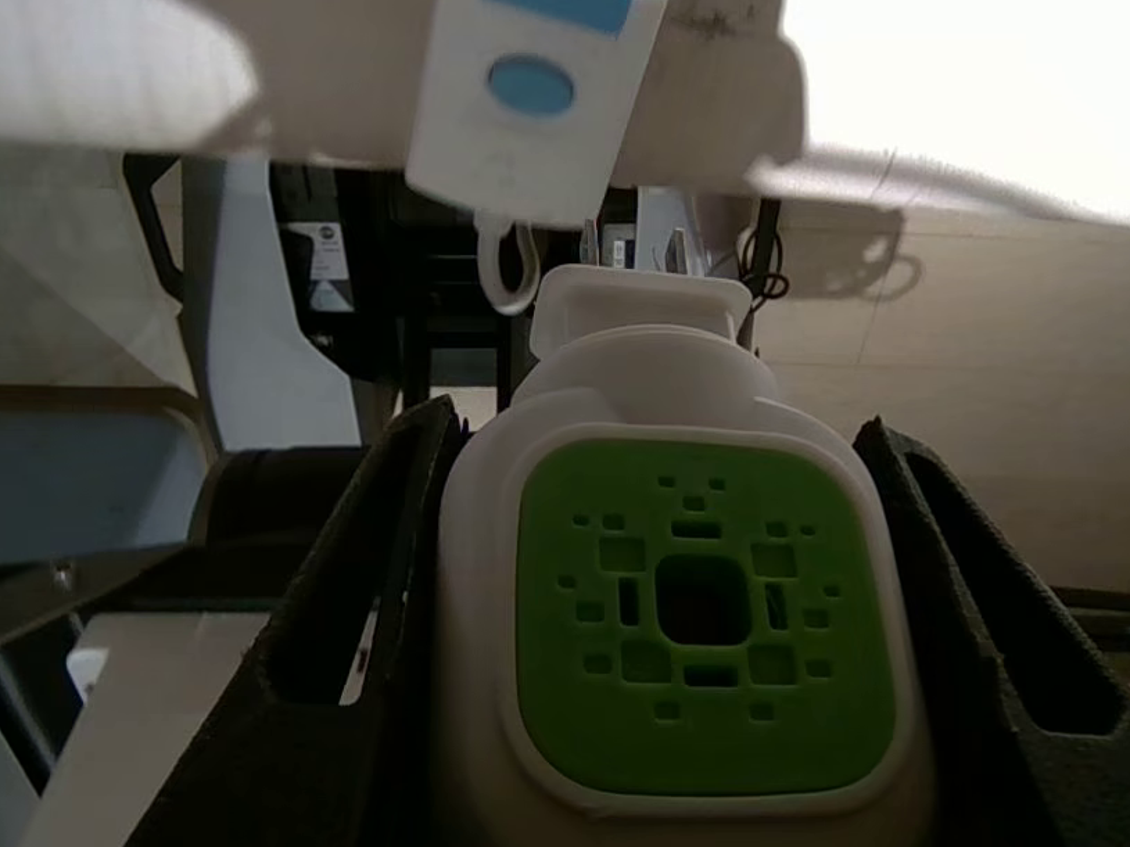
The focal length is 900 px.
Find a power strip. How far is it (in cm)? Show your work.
Pixel: (526, 99)
Endpoints: (425, 68), (632, 105)
Apparent size = √((632 − 425)² + (105 − 68)²) = 210 px
Physical size ≈ 5.9 cm
Depth = focal length × physical size ÷ apparent size = 900 × 5.9 ÷ 210 = 25.3 cm
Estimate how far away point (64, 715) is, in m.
0.373
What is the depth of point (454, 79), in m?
0.249
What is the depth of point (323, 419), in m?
0.995
